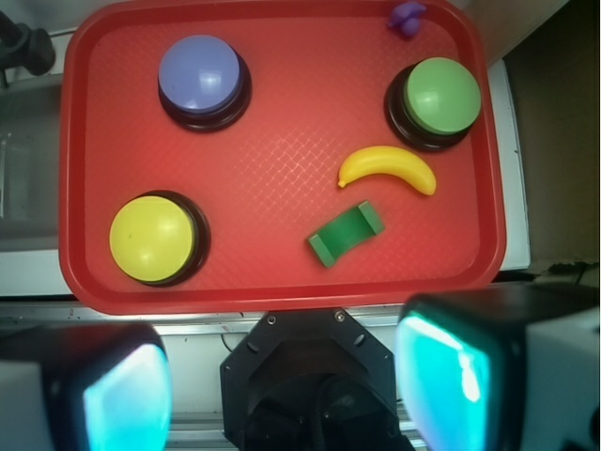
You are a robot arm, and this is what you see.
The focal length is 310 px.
Q: What distance separates the green button from the camera? Round it.
A: 26 centimeters.
